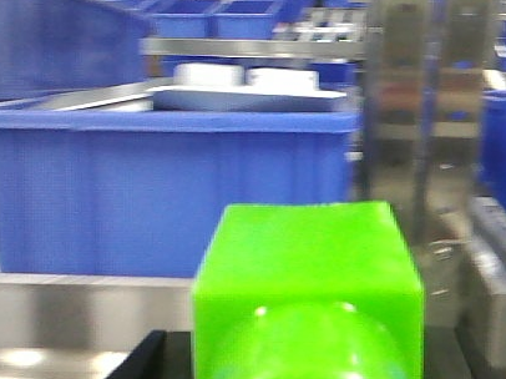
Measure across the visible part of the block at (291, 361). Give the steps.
True size ~ 3.4 cm
Endpoints: (193, 361), (423, 361)
Size in pixels = 423 - 193 = 230 px
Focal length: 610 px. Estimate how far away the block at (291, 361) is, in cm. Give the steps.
Depth = focal length * true size / size in pixels = 610 * 3.4 / 230 = 9.0 cm
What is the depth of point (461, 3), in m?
0.569
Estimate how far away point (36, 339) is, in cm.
55.7
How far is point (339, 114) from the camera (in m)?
0.547
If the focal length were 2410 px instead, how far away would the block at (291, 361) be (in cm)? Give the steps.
Depth = focal length * true size / size in pixels = 2410 * 3.4 / 230 = 35.6 cm
